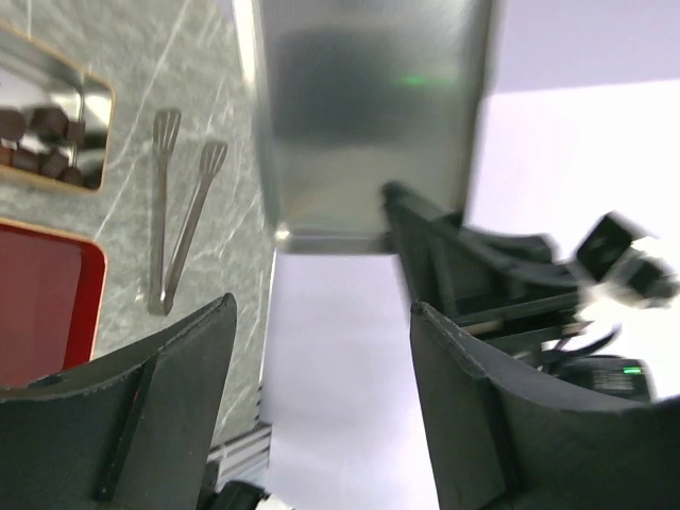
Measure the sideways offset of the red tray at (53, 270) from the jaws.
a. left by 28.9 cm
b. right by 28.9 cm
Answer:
a. left by 28.9 cm
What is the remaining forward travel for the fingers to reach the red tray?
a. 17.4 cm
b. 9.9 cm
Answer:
a. 17.4 cm
